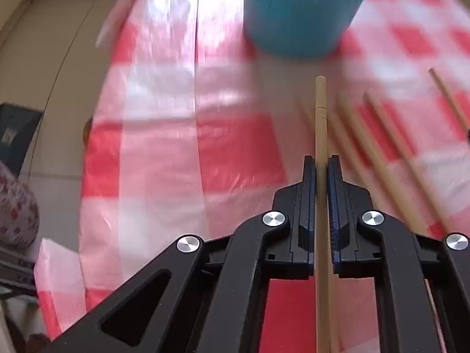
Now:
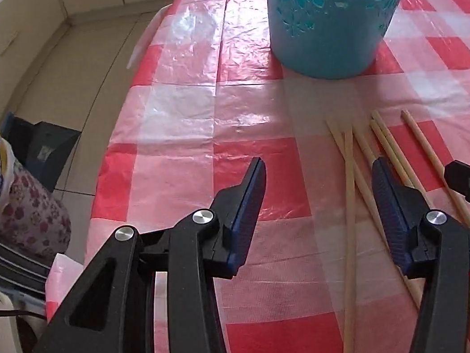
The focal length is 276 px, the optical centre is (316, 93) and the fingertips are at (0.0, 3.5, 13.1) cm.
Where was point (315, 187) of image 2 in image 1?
[290, 160]
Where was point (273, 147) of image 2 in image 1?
[250, 123]
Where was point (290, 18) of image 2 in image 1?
[267, 4]
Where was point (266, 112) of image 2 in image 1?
[243, 90]
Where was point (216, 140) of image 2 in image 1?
[199, 117]
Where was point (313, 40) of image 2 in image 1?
[287, 25]
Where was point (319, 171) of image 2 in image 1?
[292, 145]
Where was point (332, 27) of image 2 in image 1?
[306, 14]
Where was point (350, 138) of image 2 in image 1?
[322, 115]
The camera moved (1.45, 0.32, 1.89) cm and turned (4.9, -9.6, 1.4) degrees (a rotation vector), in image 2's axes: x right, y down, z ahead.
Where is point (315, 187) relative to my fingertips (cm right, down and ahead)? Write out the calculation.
Match in image 1: (290, 160)
Lens distortion: small
With the camera's turn undone = (290, 160) rotated by (-4.9, 9.6, -1.4) degrees = (338, 186)
Shift in x = 338 - 315 = 23 px
Pixels from centre = 338 - 316 = 22 px
Depth = (focal length × move right - pixels from centre × move ahead) / shift = (276 × 1.45 - 22 × 1.89) / 23 = (400.2 - 41.58) / 23 = 358.62 / 23 = 15.6 cm
Right of the camera ≈ -0.1 cm
Down from the camera ≈ 5.5 cm
Offset = (right, down, depth) - fingertips = (-0.1, 5.5, 15.6) - (0.0, 3.5, 13.1) = (-0.1, 2.0, 2.5) cm
Between the fingers? no
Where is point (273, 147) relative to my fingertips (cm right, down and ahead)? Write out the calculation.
Match in image 1: (250, 123)
Lens distortion: small
With the camera's turn undone = (250, 123) rotated by (-4.9, 9.6, -1.4) degrees = (298, 147)
Shift in x = 298 - 273 = 25 px
Pixels from centre = 298 - 316 = -18 px
Depth = (focal length × move right - pixels from centre × move ahead) / shift = (276 × 1.45 - (-18) × 1.89) / 25 = (400.2 - (-34.02)) / 25 = 434.22 / 25 = 17.4 cm
Right of the camera = (x - centre x) × depth / focal length = (273 - 316) × 17.4 / 276 = -2.7 cm
Down from the camera = (y - centre y) × depth / focal length = (147 - 93) × 17.4 / 276 = 3.4 cm
Offset = (right, down, depth) - fingertips = (-2.7, 3.4, 17.4) - (0.0, 3.5, 13.1) = (-2.7, -0.1, 4.3) cm
Between the fingers? no
